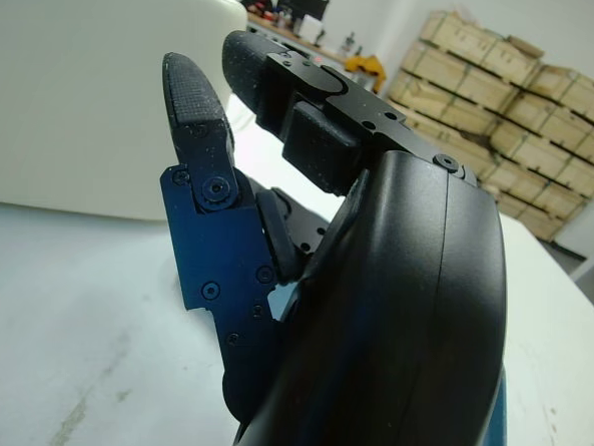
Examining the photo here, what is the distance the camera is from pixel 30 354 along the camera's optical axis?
0.463ft

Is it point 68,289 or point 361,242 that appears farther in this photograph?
point 68,289

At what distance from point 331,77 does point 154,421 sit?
0.169 meters

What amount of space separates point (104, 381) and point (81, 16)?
0.181m

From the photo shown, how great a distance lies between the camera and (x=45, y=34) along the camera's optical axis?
5.72 inches

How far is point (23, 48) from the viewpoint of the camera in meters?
0.146

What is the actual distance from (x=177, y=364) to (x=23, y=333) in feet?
0.252

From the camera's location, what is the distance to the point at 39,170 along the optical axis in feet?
0.604

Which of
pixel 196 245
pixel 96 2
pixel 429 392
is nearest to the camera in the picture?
pixel 429 392

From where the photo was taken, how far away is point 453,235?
6.7 centimetres

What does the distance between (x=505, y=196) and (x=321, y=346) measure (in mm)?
3539

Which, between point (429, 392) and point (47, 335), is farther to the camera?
point (47, 335)

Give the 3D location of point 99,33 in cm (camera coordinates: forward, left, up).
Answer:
(15.2, 10.2, 9.8)

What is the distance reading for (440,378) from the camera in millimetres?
53

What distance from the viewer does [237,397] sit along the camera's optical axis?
0.073 m

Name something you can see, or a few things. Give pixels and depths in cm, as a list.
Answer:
- toaster wall (72, 85): 16.3 cm

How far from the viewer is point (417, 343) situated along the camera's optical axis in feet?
0.179

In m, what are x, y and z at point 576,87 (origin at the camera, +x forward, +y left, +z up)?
(2.358, -2.214, 1.071)
